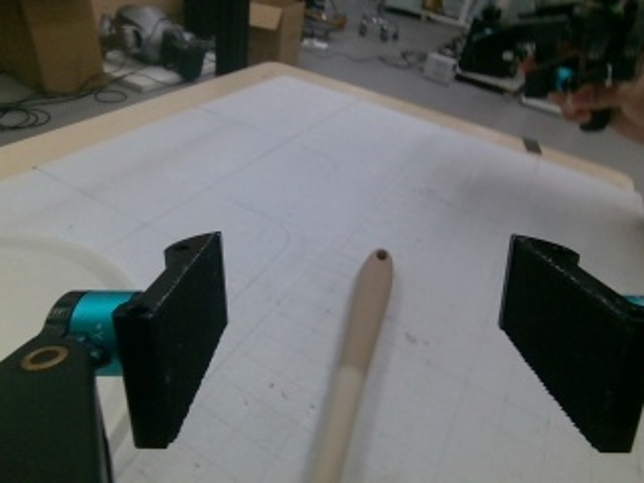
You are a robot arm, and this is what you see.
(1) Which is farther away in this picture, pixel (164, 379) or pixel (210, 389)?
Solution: pixel (210, 389)
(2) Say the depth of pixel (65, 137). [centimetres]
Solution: 42.4
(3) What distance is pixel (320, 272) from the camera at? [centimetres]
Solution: 32.0
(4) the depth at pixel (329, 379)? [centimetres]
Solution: 24.9
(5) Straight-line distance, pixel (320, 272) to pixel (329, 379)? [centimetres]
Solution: 9.0
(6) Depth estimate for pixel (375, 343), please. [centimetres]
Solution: 27.1
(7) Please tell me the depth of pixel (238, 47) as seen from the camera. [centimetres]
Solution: 139.8
